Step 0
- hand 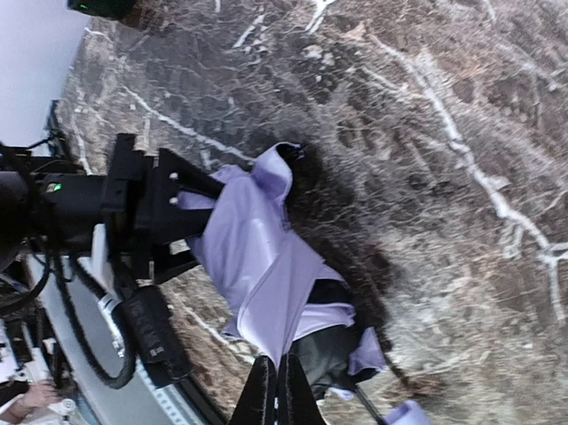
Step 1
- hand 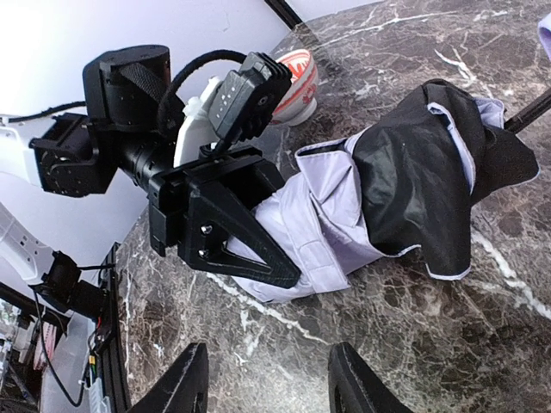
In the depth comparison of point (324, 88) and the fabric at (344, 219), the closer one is the fabric at (344, 219).
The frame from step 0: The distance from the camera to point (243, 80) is 239 mm.
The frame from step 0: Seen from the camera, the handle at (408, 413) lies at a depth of 149 mm.
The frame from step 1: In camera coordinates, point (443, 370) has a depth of 120 mm.
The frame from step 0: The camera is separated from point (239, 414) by 60 mm.
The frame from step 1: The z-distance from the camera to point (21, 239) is 337 mm.
